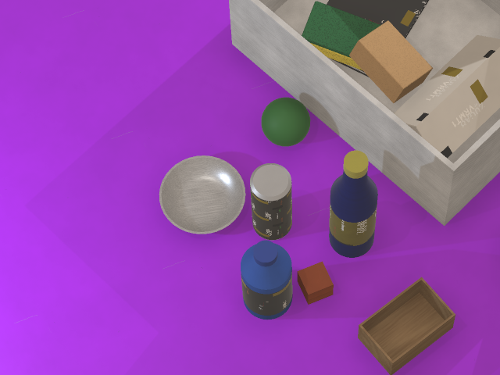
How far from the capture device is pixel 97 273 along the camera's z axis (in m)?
2.38

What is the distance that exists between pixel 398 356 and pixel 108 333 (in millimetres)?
377

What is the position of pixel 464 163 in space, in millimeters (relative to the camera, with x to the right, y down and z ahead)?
(269, -30, 2253)

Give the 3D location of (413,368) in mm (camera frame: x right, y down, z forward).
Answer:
(210, 232, 2311)

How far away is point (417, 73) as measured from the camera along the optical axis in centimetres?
241.2

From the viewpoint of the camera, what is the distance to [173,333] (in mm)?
2340

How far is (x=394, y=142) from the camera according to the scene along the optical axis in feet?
7.62

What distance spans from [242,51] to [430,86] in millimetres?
277

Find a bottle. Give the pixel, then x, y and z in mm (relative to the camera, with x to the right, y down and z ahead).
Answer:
(266,280), at (21, 115, 2240)

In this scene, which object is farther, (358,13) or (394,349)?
(358,13)

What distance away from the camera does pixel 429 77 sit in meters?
2.48

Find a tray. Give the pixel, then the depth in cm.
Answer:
[406, 326], 233.2 cm

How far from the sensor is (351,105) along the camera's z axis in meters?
2.34

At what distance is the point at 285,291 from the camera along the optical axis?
2.28 m

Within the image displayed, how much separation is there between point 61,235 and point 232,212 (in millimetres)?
231

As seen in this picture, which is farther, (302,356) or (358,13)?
(358,13)

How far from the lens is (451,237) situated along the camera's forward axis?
238.6 cm

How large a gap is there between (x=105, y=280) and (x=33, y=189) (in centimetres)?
16.8

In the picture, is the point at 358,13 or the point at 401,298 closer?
the point at 401,298
